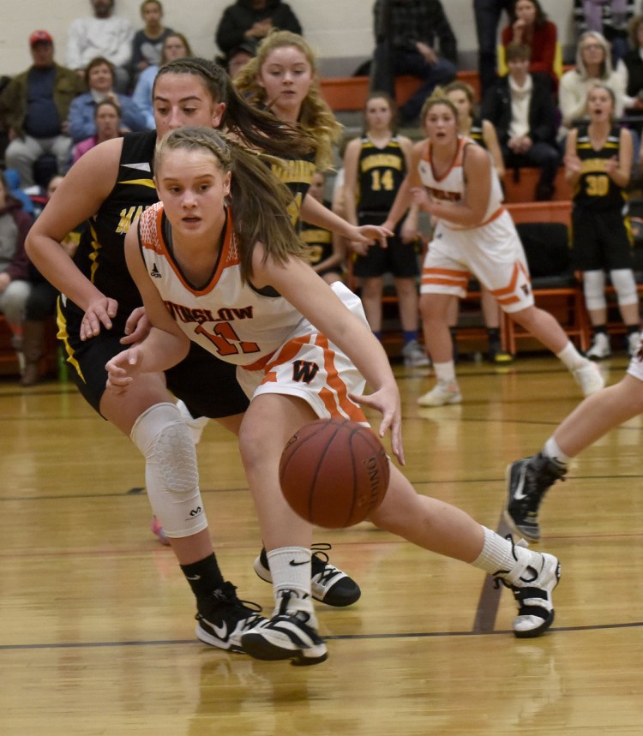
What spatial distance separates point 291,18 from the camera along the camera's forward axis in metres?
21.3

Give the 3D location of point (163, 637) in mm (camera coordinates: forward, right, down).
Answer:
(6230, -442, 755)

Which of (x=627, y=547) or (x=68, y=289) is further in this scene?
(x=627, y=547)

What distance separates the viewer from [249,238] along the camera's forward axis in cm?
549

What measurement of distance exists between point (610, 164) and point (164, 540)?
8833 mm

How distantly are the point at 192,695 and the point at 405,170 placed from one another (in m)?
12.5

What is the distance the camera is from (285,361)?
19.0 ft

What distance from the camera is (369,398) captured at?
5084 millimetres

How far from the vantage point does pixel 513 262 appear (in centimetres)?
1306

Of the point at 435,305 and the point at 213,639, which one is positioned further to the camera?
the point at 435,305

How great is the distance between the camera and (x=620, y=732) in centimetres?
469

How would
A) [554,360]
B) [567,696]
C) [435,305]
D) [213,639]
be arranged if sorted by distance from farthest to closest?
1. [554,360]
2. [435,305]
3. [213,639]
4. [567,696]

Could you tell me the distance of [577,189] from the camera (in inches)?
671

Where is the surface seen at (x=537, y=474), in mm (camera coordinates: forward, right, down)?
(7746, 749, 369)

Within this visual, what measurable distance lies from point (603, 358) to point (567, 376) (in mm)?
1504

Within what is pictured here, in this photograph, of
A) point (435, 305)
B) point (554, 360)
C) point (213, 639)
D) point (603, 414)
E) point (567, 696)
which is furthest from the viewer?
point (554, 360)

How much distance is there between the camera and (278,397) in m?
5.61

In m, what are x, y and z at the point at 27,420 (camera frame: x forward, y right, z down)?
(13.98, -1.85, 0.33)

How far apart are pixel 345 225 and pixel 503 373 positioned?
8365 millimetres

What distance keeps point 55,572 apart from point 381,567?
1.11 metres

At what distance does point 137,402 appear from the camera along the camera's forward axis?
598 cm

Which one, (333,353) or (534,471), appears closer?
(333,353)

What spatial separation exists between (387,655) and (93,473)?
16.9ft
